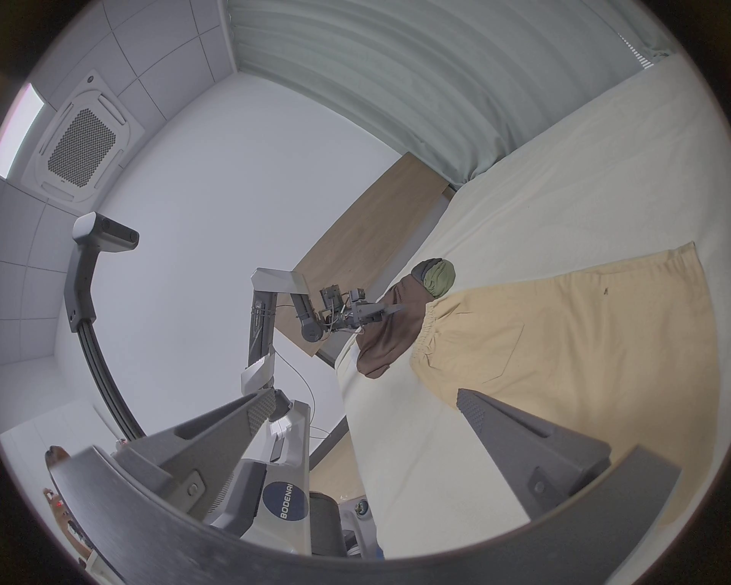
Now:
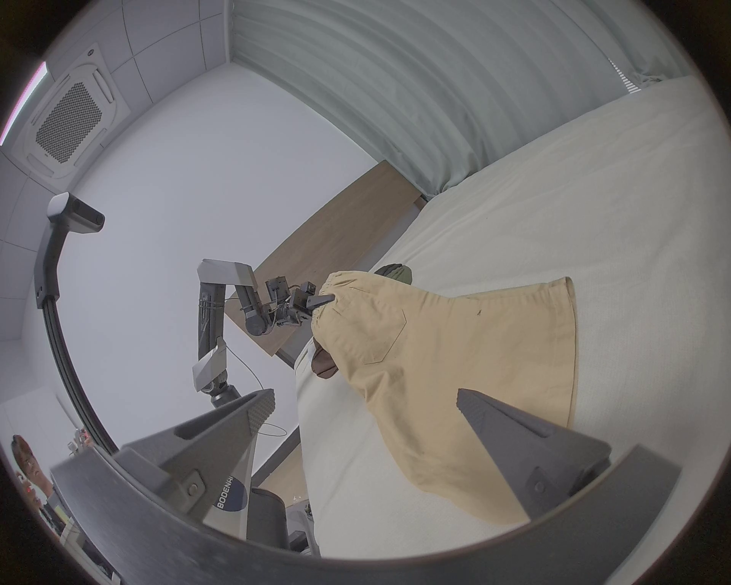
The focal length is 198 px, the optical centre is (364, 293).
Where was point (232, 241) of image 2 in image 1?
[265, 247]
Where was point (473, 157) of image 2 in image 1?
[500, 142]
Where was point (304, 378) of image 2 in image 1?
[348, 378]
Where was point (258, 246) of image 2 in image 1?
[291, 249]
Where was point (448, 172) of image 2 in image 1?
[475, 159]
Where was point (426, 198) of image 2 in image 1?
[454, 187]
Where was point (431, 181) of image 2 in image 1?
[458, 169]
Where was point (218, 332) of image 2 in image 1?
[270, 339]
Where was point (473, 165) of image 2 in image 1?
[500, 150]
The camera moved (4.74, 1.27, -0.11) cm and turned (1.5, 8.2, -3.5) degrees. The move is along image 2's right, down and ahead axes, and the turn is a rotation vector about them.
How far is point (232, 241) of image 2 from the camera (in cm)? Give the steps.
Match in image 1: (265, 247)
Lens distortion: too large to triangulate
Depth by eye ≈ 100.8 cm
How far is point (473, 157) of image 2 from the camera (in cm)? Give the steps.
Match in image 1: (500, 142)
Lens distortion: too large to triangulate
Depth by eye ≈ 91.4 cm
